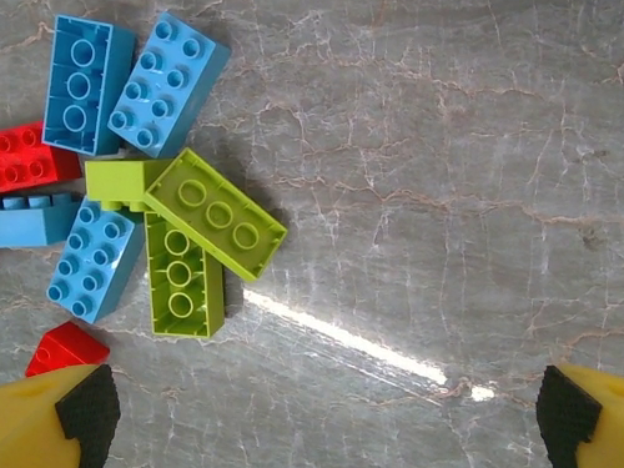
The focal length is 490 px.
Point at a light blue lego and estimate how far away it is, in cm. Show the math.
Position in the image: (179, 65)
Edges: (136, 147), (197, 31)
Apparent size = √((197 - 136)² + (147 - 31)²) = 131 px
Real size ≈ 6.2 cm
Depth = focal length × real size / apparent size = 490 × 6.2 / 131 = 23.2 cm
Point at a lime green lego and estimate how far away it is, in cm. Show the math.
Position in the image: (190, 195)
Edges: (162, 173), (268, 260)
Apparent size = √((268 - 162)² + (260 - 173)²) = 137 px
Real size ≈ 6.4 cm
Depth = focal length × real size / apparent size = 490 × 6.4 / 137 = 22.9 cm
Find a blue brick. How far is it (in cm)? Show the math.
Position in the image: (104, 245)
Edges: (65, 249), (128, 274)
Apparent size = √((128 - 65)² + (274 - 249)²) = 68 px
Real size ≈ 3.4 cm
Depth = focal length × real size / apparent size = 490 × 3.4 / 68 = 24.5 cm
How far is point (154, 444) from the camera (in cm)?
28.4
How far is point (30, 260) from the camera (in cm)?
28.5
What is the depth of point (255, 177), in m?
0.249
